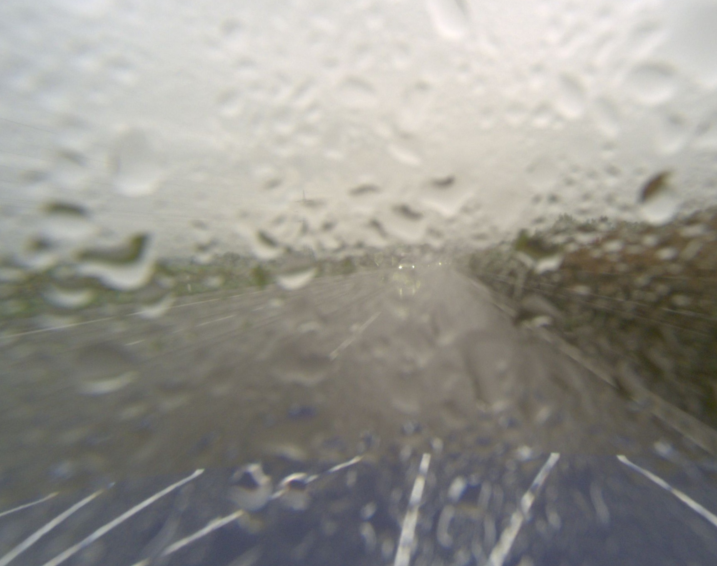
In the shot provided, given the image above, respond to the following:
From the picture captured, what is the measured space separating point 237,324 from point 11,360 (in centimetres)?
406

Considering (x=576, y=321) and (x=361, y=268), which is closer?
(x=576, y=321)

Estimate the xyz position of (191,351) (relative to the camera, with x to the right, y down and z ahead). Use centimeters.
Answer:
(-313, 132, 822)

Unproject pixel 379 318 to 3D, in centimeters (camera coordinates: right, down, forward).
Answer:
(71, 103, 1130)

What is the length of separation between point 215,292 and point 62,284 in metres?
7.09

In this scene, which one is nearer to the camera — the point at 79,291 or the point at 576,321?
the point at 576,321

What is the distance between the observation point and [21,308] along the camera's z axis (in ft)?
57.2

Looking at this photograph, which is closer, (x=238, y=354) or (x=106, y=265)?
(x=238, y=354)

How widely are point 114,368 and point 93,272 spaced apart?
19.8 metres

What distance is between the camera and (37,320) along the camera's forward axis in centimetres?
1538

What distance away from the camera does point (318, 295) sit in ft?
64.2

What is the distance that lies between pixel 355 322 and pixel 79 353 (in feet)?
18.6

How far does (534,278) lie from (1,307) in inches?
772

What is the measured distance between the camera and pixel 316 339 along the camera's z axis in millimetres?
8672

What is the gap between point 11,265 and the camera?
22226 mm

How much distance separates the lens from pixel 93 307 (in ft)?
58.8

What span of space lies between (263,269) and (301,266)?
12.7ft

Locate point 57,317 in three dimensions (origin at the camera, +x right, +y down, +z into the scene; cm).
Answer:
(-1073, 118, 1633)

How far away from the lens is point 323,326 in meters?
10.5

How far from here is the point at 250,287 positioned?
30.0 meters

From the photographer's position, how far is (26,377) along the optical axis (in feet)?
23.2

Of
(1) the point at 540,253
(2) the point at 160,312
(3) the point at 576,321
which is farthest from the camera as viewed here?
(2) the point at 160,312

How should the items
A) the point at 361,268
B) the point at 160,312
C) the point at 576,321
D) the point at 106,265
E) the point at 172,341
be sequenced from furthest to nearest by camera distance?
the point at 361,268 → the point at 106,265 → the point at 160,312 → the point at 576,321 → the point at 172,341
